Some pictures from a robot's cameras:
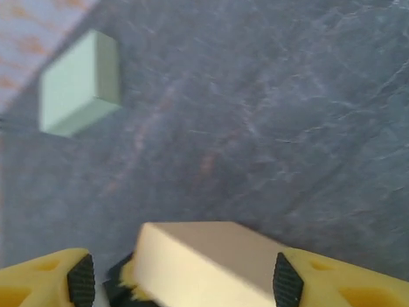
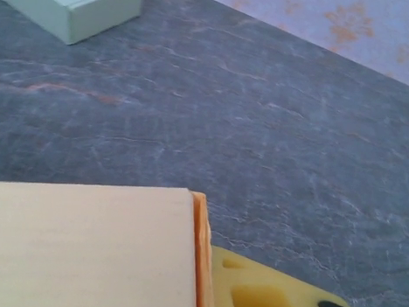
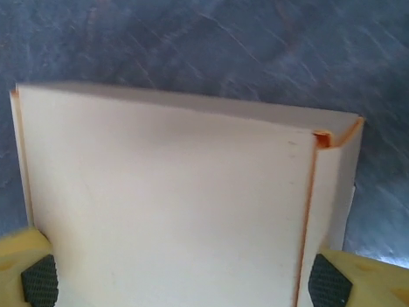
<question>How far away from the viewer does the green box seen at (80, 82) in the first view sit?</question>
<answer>45.0 cm.</answer>
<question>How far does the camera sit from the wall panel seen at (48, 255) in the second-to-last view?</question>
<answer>6.0 cm.</answer>
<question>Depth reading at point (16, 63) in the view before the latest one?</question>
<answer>30.2 cm.</answer>
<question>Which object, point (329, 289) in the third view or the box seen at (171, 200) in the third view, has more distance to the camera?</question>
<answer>The box seen at (171, 200) in the third view.</answer>
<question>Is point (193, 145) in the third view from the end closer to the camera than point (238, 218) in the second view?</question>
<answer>No.</answer>
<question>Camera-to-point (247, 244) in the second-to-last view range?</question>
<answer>23.9 cm.</answer>
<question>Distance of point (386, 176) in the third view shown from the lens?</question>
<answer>12.0 cm.</answer>
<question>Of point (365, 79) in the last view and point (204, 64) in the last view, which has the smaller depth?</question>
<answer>Point (365, 79) in the last view.</answer>
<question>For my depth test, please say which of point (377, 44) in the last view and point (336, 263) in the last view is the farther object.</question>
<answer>Point (377, 44) in the last view.</answer>
